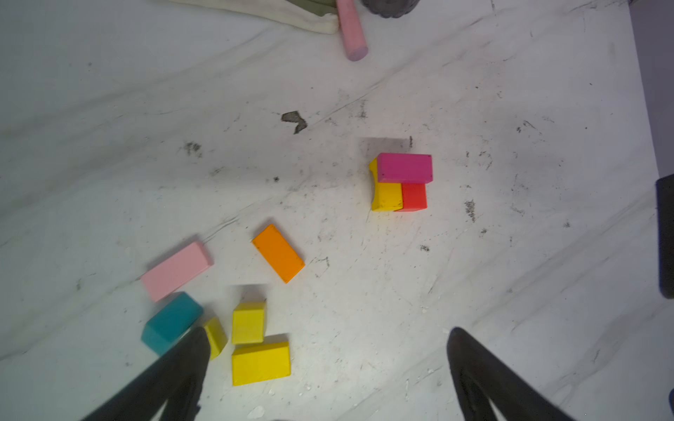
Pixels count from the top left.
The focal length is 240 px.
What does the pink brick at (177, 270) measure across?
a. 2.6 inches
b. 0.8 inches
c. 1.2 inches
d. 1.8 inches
c.
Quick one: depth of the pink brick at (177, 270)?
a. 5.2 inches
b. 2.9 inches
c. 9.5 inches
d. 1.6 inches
c.
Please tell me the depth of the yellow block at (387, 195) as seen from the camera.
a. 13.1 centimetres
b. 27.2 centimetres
b.
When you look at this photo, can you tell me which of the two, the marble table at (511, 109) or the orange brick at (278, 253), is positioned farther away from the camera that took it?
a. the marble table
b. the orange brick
a.
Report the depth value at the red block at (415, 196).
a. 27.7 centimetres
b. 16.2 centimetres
a.
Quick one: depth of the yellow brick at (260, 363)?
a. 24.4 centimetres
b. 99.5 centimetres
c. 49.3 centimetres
a.
